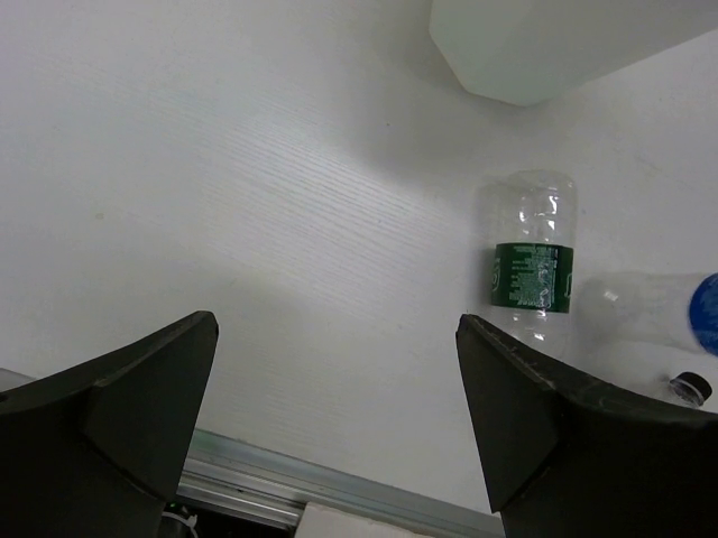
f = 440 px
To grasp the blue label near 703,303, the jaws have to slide right.
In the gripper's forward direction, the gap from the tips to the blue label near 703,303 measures 10 centimetres.
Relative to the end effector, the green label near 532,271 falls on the right.
